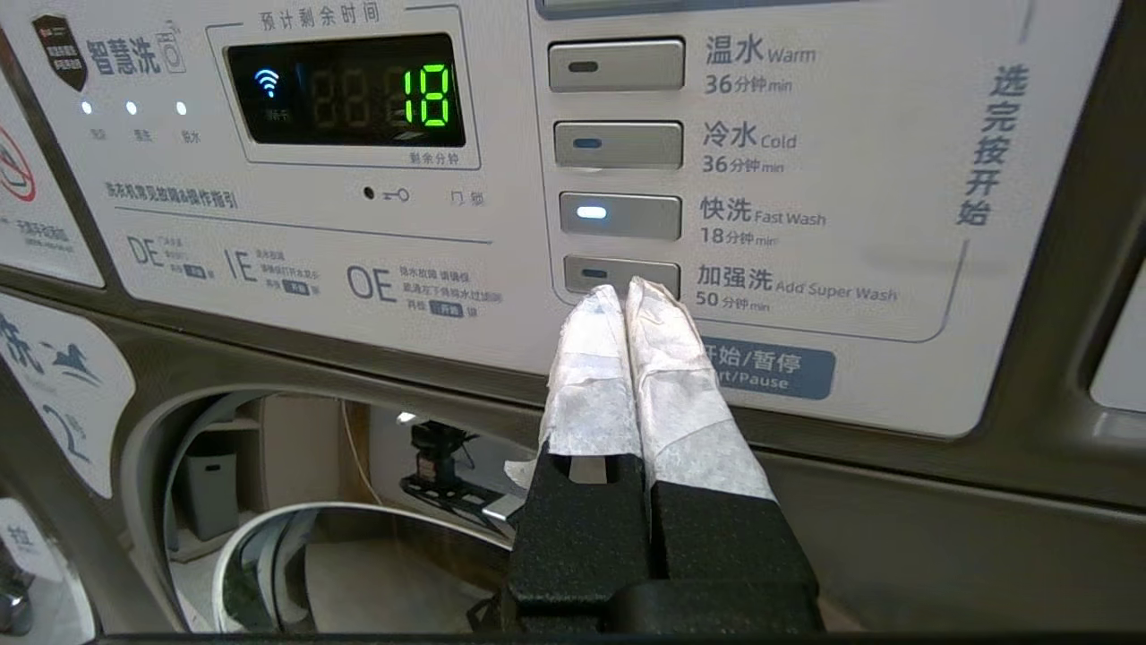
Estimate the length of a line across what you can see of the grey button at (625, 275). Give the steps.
True span: about 3.0 cm
Opposite edges: (565, 275), (679, 276)
Apparent span = sqrt((679 - 565)^2 + (276 - 275)^2) = 114 px
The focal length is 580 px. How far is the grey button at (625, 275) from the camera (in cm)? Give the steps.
Distance from the camera = focal length * true span / apparent span = 580 * 3.0 / 114 = 15.3 cm
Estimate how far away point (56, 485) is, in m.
0.470
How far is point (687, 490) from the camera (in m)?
0.080
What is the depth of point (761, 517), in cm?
7.6
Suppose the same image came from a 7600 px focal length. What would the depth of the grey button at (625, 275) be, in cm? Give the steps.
Distance from the camera = focal length * true span / apparent span = 7600 * 3.0 / 114 = 200.0 cm
